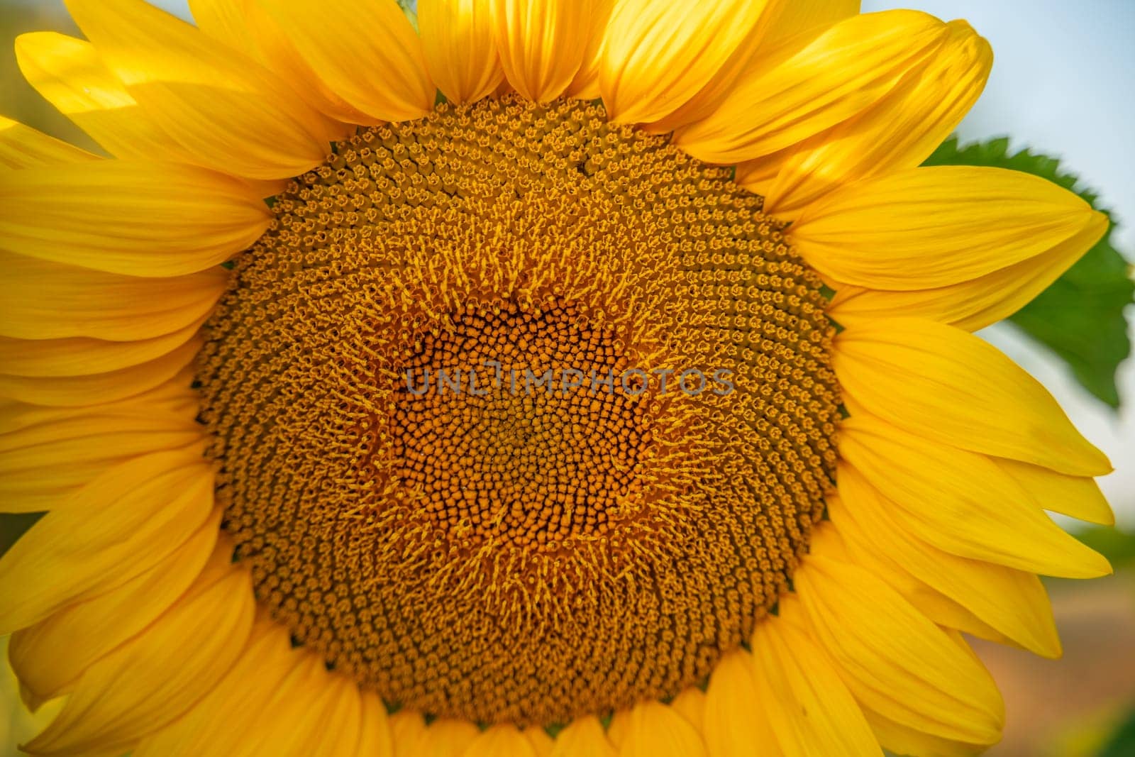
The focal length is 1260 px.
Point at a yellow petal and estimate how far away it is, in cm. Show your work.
Location: (936, 225)
Opposite edges: (794, 240), (1098, 213)
Size in pixels = √((1098 − 794)² + (240 − 213)²) = 305 px
Actual size ≈ 6.9 cm
Depth = focal length × actual size ÷ size in pixels = 1260 × 6.9 ÷ 305 = 28.5 cm
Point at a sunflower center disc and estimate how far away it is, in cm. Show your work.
Location: (521, 411)
Opposite edges: (213, 325), (821, 497)
Size in pixels = √((821 − 213)² + (497 − 325)²) = 632 px
Actual size ≈ 15.1 cm
Depth = focal length × actual size ÷ size in pixels = 1260 × 15.1 ÷ 632 = 30.1 cm
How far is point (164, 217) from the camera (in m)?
0.280
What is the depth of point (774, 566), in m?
0.314
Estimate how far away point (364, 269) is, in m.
0.293
